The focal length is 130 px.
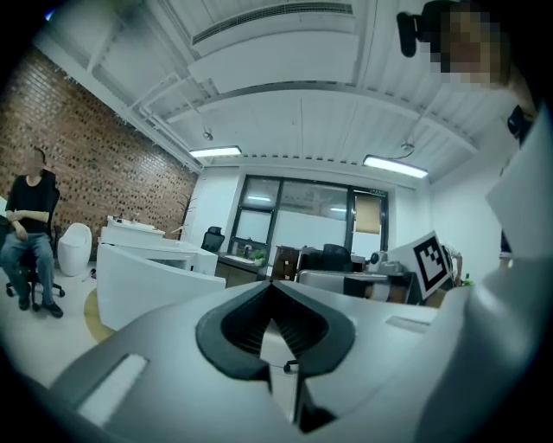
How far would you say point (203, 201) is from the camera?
3.179m

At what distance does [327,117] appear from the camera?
5.262 feet

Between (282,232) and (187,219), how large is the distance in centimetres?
253.1

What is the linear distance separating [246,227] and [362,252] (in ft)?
8.980

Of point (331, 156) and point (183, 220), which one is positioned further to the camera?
point (183, 220)

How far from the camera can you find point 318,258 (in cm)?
121.5

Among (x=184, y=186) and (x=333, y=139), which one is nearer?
(x=333, y=139)

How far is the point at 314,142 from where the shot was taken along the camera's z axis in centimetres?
219.5

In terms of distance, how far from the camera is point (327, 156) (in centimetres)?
247.6

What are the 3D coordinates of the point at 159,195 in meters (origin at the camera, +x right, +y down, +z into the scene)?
(-2.617, -0.564, 2.367)

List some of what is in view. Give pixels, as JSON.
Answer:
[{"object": "white desk", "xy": [143, 268]}]

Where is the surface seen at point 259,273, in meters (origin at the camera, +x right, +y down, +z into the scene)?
(-0.193, 0.682, 1.573)

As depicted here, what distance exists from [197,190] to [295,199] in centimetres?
270.2

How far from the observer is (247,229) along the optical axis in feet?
10.215

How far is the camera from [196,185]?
335.6 cm

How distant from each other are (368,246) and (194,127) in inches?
176.81

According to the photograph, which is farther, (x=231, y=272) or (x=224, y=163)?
(x=224, y=163)

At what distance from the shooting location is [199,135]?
2334mm
